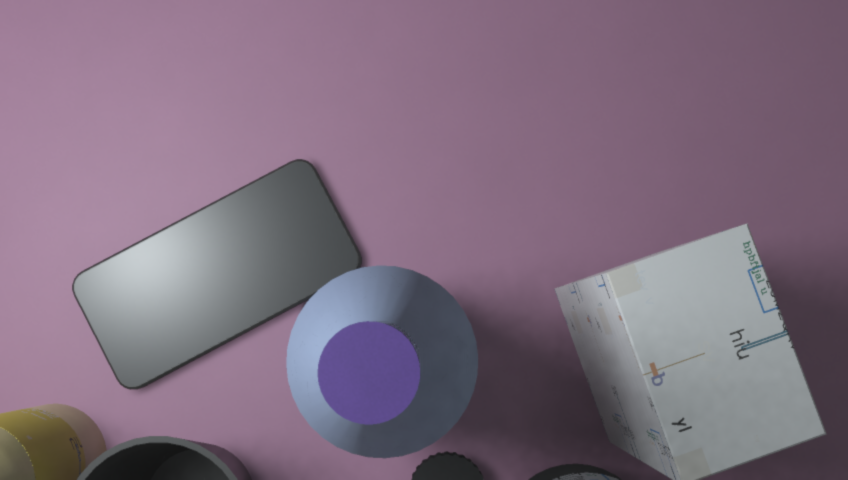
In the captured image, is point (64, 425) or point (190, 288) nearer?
point (64, 425)

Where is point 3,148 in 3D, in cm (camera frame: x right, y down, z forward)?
(-24.0, -5.2, 63.1)

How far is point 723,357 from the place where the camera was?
17.63 inches

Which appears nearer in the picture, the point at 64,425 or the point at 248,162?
the point at 64,425

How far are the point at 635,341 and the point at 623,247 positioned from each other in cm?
18.5

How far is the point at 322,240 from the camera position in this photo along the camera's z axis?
0.619 m

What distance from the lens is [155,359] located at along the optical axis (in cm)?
61.3

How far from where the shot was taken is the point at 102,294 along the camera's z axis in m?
0.616

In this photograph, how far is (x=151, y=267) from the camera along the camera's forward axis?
24.30 inches

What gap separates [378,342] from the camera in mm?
323

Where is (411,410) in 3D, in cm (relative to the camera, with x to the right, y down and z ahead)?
(-0.4, 6.1, 39.4)

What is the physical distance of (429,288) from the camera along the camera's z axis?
16.93 inches

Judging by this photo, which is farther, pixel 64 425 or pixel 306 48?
pixel 306 48

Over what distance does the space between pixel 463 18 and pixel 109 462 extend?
31.1cm

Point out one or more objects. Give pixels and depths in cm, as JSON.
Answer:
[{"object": "phone", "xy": [215, 274], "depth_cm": 61.7}, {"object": "box", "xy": [691, 357], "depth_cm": 44.8}]

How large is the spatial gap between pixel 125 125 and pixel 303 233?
0.121 meters

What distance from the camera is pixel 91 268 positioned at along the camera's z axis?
61.7 centimetres

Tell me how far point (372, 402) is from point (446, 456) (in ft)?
0.955
